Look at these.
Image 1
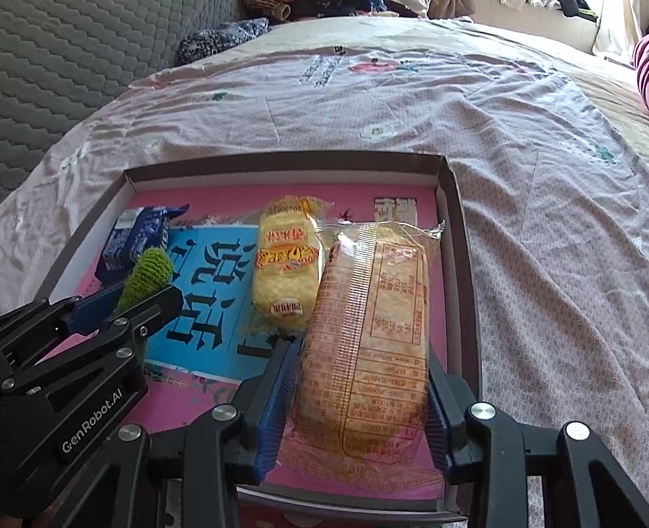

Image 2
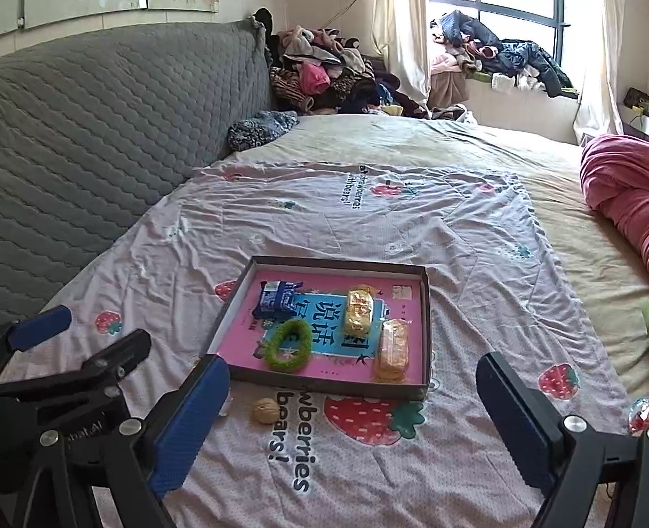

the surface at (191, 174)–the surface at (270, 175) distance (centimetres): 35.8
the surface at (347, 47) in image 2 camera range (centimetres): 201.4
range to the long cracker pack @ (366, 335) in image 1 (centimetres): 9.7
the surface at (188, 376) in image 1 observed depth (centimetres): 16.6
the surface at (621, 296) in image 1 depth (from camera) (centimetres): 15.1
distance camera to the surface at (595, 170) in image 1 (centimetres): 23.8
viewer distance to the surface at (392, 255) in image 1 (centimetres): 11.4
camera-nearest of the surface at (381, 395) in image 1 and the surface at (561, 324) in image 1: surface at (381, 395) in image 1
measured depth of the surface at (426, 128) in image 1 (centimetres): 28.7
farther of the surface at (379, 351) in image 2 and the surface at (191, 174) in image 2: surface at (191, 174) in image 2
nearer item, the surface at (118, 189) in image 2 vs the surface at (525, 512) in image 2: surface at (525, 512) in image 2
